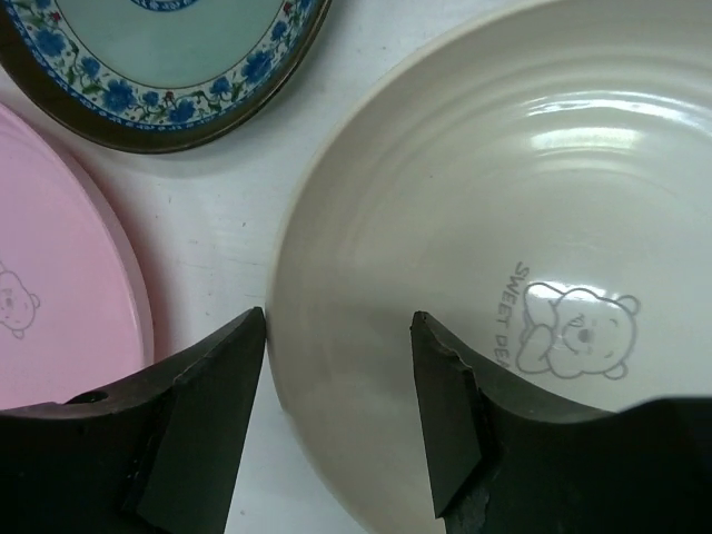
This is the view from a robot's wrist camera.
Can you tell how far the pink plate at (75, 314) is from the camera, in cm? Round it.
Answer: 20
From fingertips to the black floral plate at (149, 77), what's the distance, in cm? Round it.
Answer: 11
From the tips of the fingers, how far is it to the cream plate at (515, 189), in cm? Round it.
Answer: 7
Horizontal alignment with the pink plate at (75, 314) requires moving which way, left or right?
Answer: left
